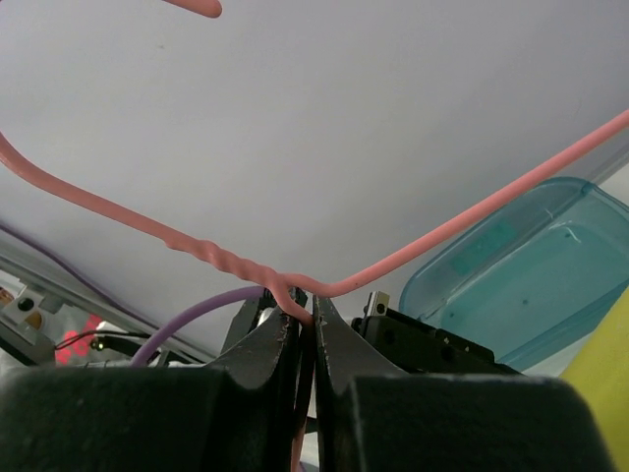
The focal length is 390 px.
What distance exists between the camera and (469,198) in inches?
27.73

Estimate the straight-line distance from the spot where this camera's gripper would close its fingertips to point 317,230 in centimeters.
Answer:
55.7

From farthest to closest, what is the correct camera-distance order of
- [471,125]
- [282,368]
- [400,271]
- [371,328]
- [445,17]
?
[400,271] → [471,125] → [445,17] → [371,328] → [282,368]

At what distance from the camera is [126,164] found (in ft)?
1.970

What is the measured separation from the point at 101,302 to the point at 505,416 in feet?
2.715

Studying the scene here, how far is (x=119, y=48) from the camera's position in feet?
1.689

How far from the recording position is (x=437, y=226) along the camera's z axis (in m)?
0.729

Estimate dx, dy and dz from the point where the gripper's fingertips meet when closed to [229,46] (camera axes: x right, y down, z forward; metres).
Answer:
(-0.114, -0.286, 0.380)

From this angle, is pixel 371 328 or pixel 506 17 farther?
pixel 506 17

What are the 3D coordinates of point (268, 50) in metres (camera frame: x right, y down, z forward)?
(-0.064, -0.265, 0.537)

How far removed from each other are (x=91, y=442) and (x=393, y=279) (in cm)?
77.5

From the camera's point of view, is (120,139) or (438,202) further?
(438,202)

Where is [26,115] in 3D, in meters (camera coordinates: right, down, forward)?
(-0.415, -0.178, 0.547)

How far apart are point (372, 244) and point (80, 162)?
512 mm

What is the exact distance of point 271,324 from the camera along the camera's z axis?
104 millimetres

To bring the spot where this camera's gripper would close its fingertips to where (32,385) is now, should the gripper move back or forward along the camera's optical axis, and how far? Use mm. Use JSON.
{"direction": "back", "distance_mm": 115}

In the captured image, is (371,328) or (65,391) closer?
(65,391)

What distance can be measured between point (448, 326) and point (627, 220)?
1.060ft

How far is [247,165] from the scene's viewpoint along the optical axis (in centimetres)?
62.4

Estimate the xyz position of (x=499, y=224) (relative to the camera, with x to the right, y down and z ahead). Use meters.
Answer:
(0.324, -0.026, 0.670)

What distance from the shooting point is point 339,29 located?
53.4 centimetres

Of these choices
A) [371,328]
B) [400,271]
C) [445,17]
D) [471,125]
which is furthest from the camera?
[400,271]

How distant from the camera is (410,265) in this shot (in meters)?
0.764

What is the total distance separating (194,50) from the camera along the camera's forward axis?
1.727 ft

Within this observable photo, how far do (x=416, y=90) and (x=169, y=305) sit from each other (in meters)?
0.595

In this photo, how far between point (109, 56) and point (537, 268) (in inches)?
28.62

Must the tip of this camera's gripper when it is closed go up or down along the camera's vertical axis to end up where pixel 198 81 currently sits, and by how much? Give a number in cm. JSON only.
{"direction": "up", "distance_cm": 24.6}
